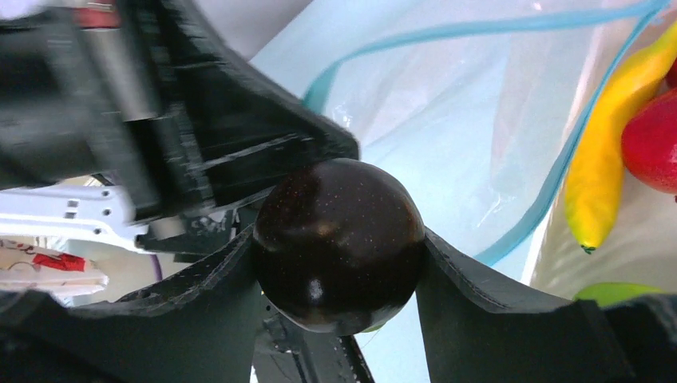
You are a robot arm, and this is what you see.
- On which side of the yellow banana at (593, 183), right or left as the camera sees it, should a brace go so it doesn't tip when the gripper pushes it sideways?
= right
- To back off from the yellow banana, should the gripper head left or right in the camera's view?
= left
- Which side edge of the image is the red apple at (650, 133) close to, right or left?
= right
